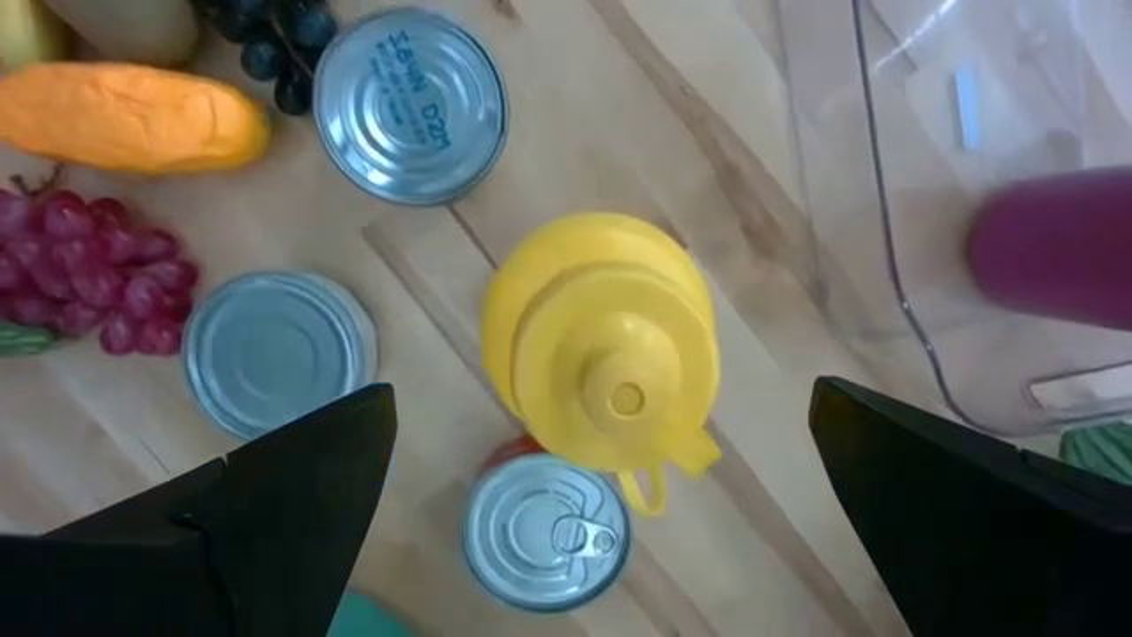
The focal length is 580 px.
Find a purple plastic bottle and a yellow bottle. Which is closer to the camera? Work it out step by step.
Purple plastic bottle: pixel (1051, 232), depth ~ 25.0 cm
Yellow bottle: pixel (598, 319), depth ~ 11.7 cm
Compare the depths: 11.7 < 25.0
Answer: yellow bottle
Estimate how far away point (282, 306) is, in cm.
27.1
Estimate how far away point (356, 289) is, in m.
0.30
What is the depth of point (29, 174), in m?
0.29
